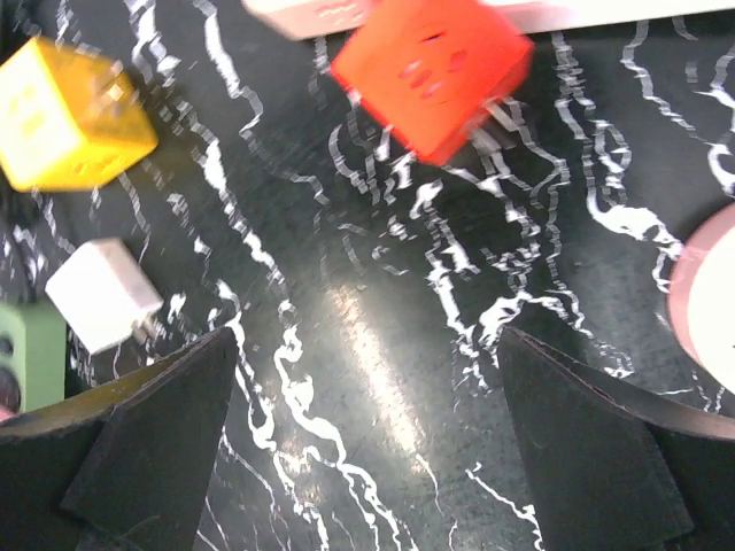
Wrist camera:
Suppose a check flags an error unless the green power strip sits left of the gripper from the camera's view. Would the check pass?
yes
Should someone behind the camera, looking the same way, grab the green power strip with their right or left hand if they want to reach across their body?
right
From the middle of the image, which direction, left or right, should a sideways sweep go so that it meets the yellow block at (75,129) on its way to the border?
left
